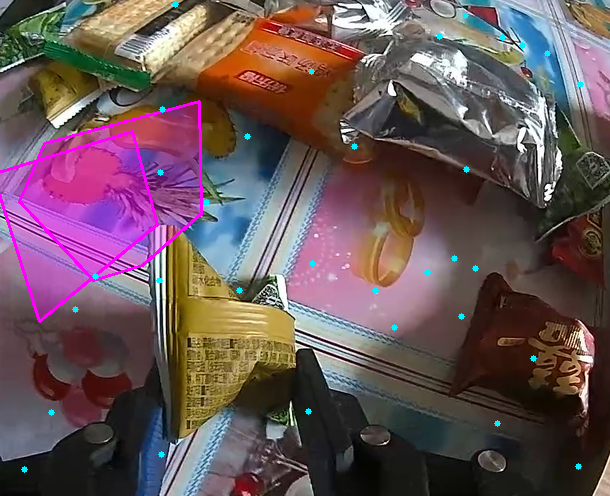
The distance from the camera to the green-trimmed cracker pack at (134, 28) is 16.3 centimetres.
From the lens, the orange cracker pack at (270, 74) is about 16.7 centimetres away.
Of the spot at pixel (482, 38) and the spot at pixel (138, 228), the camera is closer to the spot at pixel (138, 228).
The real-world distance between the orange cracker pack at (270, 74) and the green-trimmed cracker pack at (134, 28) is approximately 7.4 centimetres.
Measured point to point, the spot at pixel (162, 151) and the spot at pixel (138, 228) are 4.2 centimetres apart.
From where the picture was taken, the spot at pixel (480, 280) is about 15.1 centimetres away.
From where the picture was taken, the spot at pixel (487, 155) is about 13.0 centimetres away.
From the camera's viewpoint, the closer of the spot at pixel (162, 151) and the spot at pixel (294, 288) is the spot at pixel (294, 288).
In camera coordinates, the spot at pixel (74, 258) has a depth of 15.1 centimetres.
